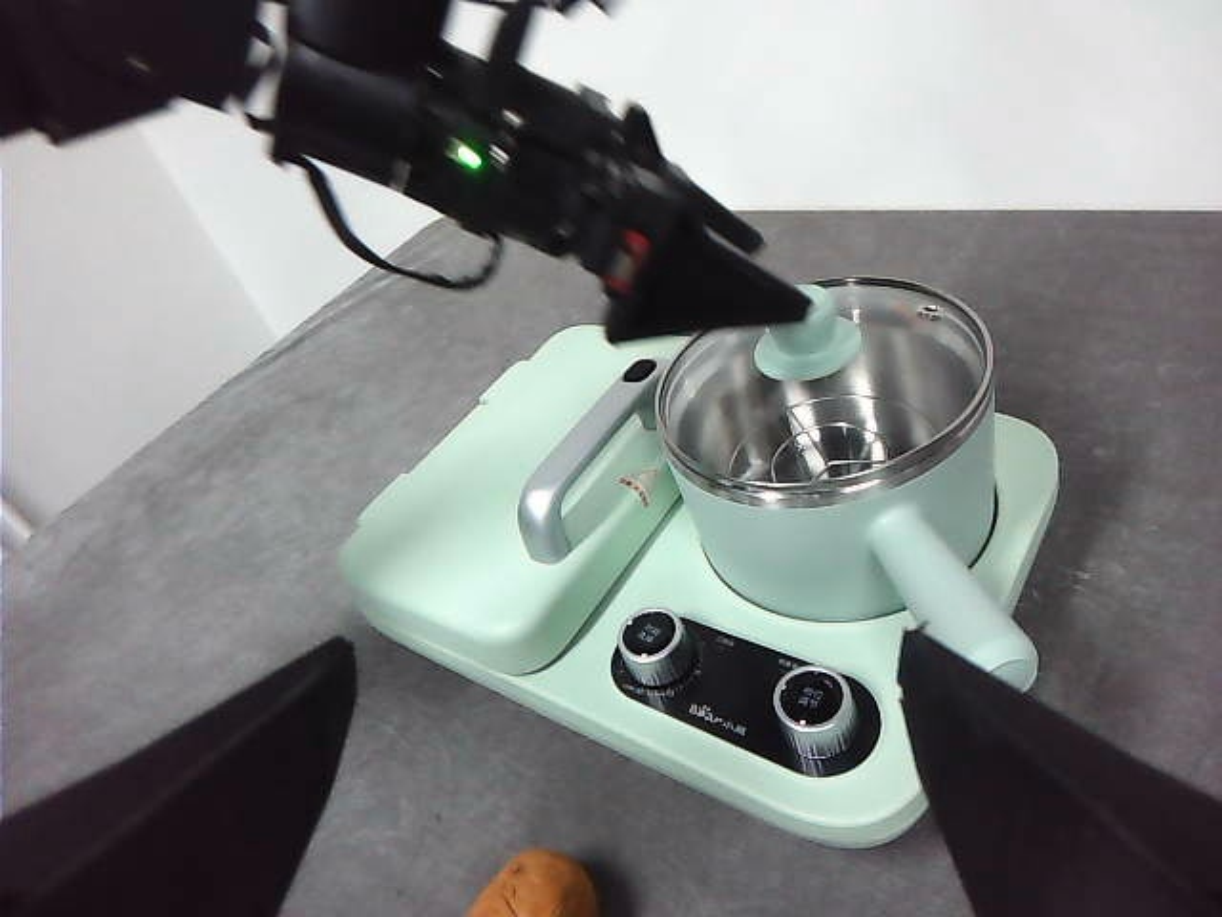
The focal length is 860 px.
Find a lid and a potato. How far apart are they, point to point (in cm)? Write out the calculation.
Lid: pixel (770, 421), depth ≈ 44.0 cm
Potato: pixel (541, 883), depth ≈ 37.1 cm
Difference across the image ≈ 22.9 cm
Depth difference = 44.0 − 37.1 = 6.9 cm
Total distance = √(difference across the image² + depth difference²) = √(22.9² + 6.9²) = 23.9 cm
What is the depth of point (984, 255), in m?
0.70
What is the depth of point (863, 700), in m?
0.37
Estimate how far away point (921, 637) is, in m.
0.12
